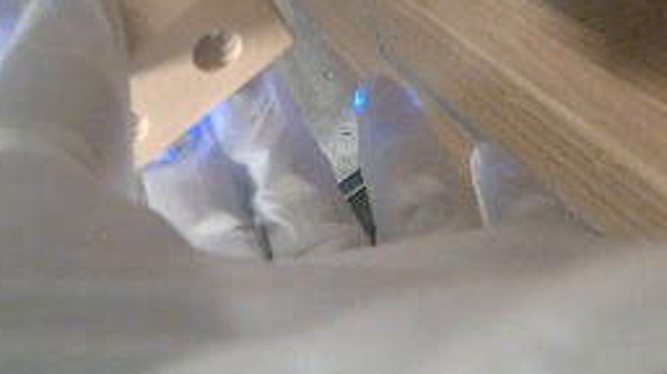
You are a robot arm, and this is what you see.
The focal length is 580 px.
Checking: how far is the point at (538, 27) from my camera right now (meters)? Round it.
about 0.25 meters
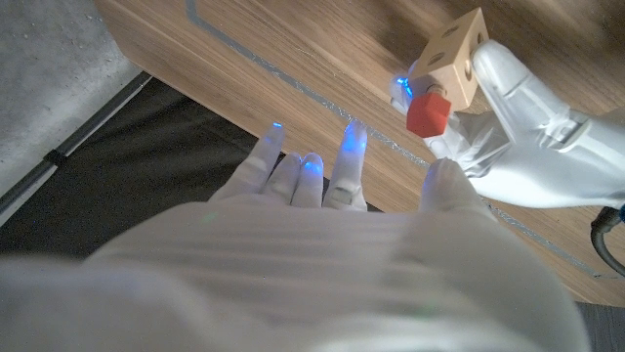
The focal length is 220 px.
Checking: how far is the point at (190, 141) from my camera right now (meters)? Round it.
about 0.55 meters
